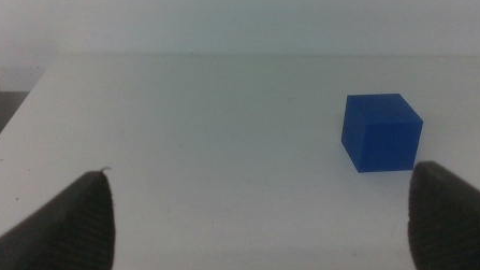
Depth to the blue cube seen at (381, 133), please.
41 centimeters
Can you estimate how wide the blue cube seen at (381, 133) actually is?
7 centimeters
